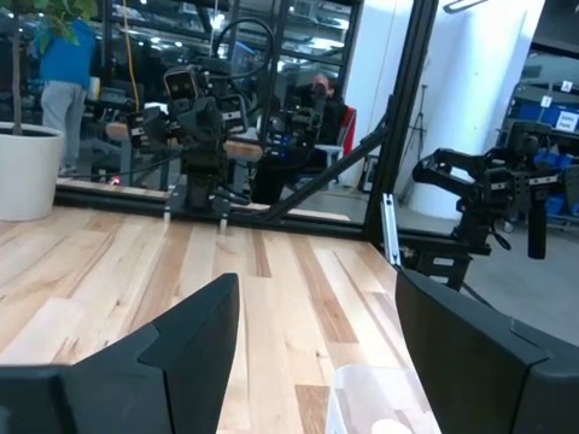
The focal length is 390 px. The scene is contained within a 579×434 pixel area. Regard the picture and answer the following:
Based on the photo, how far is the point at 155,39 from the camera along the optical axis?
3.344m

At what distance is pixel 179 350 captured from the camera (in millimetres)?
63

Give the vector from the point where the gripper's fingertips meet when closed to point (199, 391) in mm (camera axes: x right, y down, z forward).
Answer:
(-24, 12, -38)

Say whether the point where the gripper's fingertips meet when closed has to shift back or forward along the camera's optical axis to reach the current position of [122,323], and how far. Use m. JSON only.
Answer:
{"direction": "forward", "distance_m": 0.300}

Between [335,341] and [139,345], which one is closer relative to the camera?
[139,345]

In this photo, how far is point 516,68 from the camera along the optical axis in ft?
12.022

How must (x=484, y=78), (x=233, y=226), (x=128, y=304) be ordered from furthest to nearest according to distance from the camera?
(x=484, y=78), (x=233, y=226), (x=128, y=304)

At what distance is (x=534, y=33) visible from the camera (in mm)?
3961

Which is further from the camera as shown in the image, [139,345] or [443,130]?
[443,130]

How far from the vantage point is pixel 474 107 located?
3.721 metres

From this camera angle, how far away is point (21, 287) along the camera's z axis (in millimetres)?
439

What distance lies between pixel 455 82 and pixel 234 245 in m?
3.765

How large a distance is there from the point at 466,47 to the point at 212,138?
12.712 ft

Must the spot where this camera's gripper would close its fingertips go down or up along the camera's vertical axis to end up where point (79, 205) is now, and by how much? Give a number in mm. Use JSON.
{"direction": "up", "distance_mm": 42}

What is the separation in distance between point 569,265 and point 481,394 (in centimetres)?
405.0

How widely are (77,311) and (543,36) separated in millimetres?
4891

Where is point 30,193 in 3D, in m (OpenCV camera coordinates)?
(-0.409, -0.037, 0.601)

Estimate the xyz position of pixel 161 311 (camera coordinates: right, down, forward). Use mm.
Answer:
(-148, 109, 444)

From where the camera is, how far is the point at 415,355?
0.093 meters

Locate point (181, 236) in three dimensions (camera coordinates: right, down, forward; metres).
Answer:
(-0.186, 0.034, 0.668)

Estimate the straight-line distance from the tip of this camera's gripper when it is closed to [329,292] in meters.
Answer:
0.470

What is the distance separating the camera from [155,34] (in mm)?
3349

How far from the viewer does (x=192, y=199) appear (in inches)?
28.69

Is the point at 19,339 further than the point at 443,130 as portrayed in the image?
No

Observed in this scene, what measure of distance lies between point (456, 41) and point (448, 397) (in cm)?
429.9

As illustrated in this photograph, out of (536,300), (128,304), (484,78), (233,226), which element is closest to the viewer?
(128,304)

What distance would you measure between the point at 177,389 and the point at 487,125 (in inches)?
165.68
